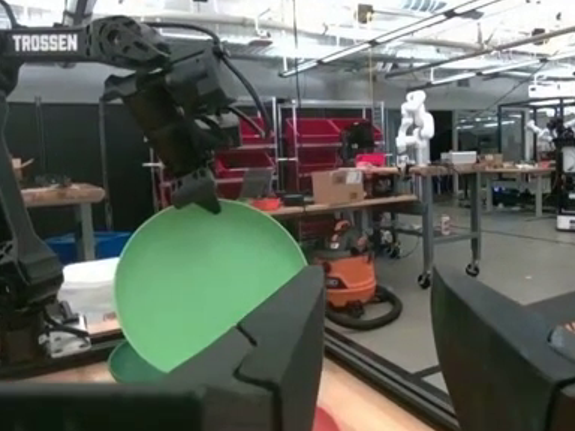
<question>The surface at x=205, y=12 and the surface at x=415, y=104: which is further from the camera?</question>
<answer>The surface at x=205, y=12.</answer>
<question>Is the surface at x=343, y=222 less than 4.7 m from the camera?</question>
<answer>Yes.</answer>
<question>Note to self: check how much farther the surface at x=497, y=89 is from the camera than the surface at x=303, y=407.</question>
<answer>5.74 m.</answer>
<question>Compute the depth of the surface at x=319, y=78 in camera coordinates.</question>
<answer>5.51 m.</answer>
